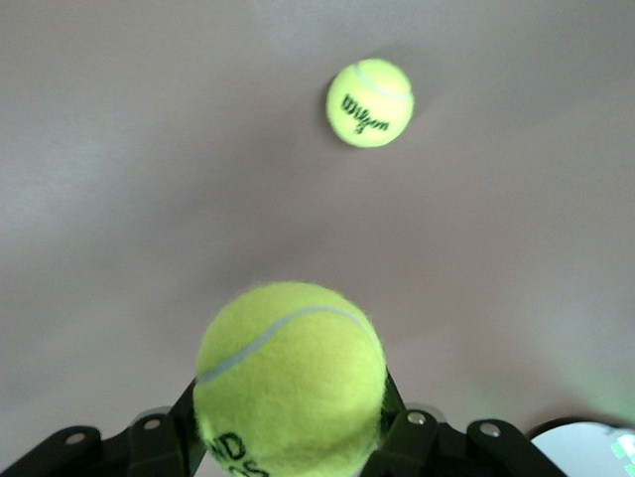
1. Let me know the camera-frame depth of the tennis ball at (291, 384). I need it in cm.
10.1 cm
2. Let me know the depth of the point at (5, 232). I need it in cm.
38.6 cm
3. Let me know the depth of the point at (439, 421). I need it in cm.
11.3 cm
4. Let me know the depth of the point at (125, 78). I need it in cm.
32.3 cm
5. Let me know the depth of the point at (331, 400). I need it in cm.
10.2 cm
